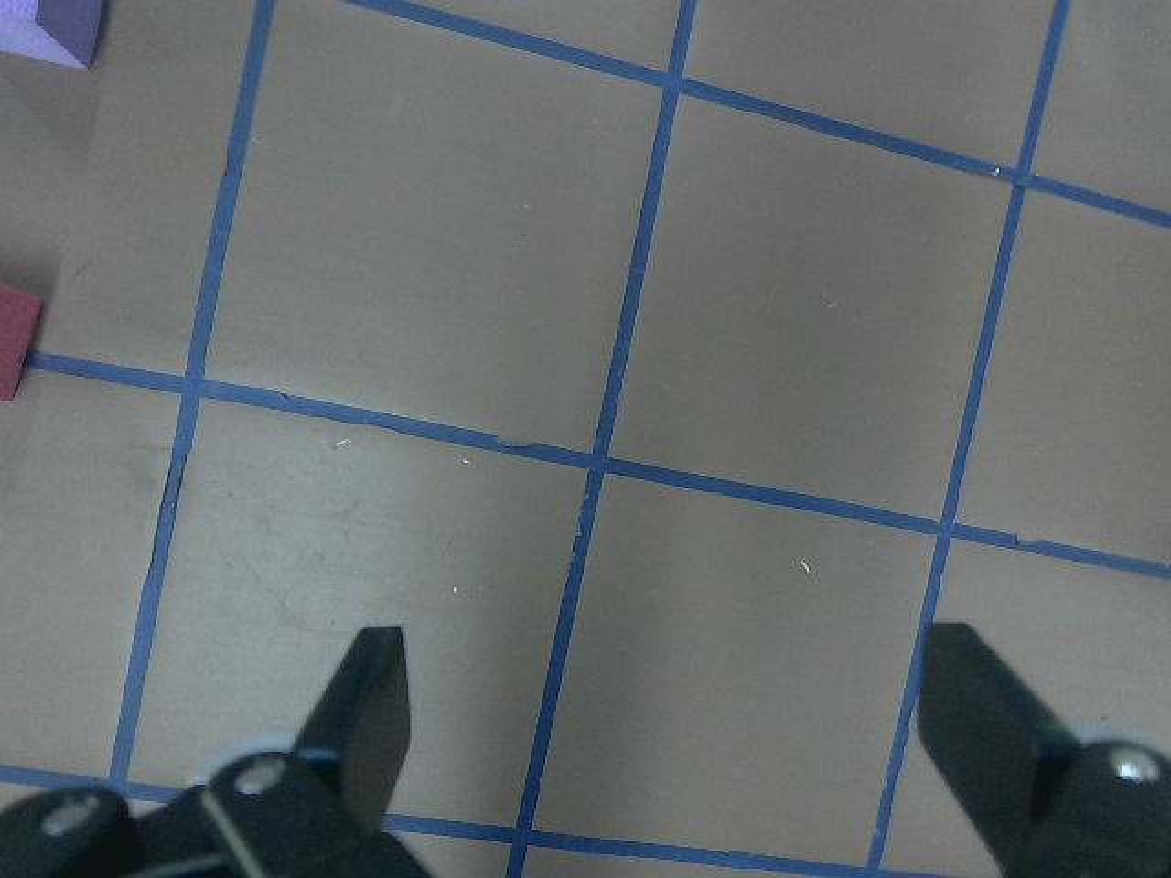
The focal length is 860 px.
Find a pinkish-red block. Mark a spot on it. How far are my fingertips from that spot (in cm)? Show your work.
Where the fingertips would meet: pixel (661, 644), depth ≈ 15.9 cm
Pinkish-red block: pixel (15, 337), depth ≈ 45.3 cm
Forward = object depth - fingertip depth = 45.3 - 15.9 = 29.4 cm
Right of the fingertips ≈ -32.2 cm
Down from the fingertips ≈ -9.1 cm
Total distance = √(forward² + right² + down²) = √(29.4² + (-32.2)² + (-9.1)²) = 44.5 cm
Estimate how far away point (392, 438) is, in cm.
50.4
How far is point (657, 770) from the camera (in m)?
0.541
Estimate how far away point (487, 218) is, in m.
0.506
